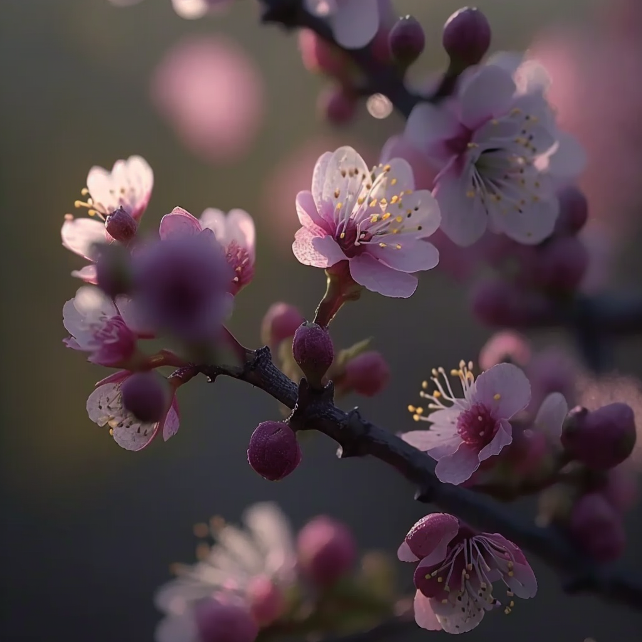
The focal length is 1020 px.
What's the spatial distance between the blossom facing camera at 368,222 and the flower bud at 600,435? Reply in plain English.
That's roughly 1.9 in.

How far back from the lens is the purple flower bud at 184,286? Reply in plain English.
4.7 in.

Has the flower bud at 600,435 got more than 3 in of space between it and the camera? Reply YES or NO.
YES.

